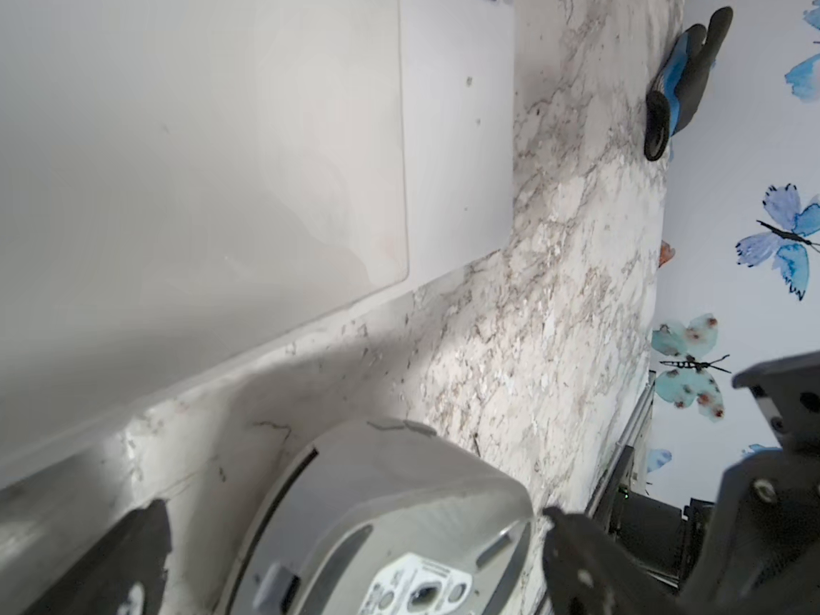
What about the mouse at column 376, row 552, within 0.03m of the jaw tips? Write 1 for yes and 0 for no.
1
